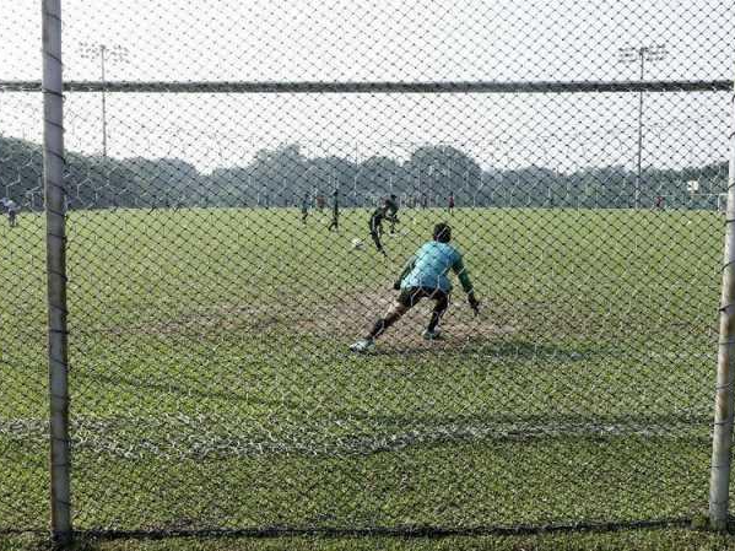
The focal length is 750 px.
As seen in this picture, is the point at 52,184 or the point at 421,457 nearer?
the point at 52,184

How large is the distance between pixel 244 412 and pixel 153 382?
1454mm

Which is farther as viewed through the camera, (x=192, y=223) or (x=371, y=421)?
(x=192, y=223)

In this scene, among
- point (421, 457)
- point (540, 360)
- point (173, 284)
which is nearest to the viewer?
point (421, 457)

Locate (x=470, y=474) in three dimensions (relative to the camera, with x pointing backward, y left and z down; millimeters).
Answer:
(-4679, -644, 1242)

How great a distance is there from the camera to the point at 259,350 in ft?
28.5

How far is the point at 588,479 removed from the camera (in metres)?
4.57

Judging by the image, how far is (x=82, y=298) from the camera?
12588mm

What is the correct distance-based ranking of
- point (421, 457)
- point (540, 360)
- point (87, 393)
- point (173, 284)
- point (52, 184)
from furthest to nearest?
1. point (173, 284)
2. point (540, 360)
3. point (87, 393)
4. point (421, 457)
5. point (52, 184)

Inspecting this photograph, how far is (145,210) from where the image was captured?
5856 mm

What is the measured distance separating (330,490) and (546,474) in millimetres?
1351

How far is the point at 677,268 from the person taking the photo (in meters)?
16.6

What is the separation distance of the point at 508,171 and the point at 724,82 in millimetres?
1348

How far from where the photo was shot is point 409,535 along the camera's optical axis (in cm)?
388

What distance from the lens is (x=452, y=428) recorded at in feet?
18.3

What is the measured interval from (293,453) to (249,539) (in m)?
1.23

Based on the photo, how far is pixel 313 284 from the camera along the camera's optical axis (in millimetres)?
14783

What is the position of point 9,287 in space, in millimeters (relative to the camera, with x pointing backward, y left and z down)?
(-14908, 6965, 239)

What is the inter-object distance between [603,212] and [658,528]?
11.8 ft

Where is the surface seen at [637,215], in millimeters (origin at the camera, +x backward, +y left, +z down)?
(-6839, -2485, -554)

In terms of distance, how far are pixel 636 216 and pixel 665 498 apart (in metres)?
3.29

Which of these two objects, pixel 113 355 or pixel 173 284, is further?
pixel 173 284

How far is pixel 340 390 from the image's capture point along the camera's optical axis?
6.83 meters
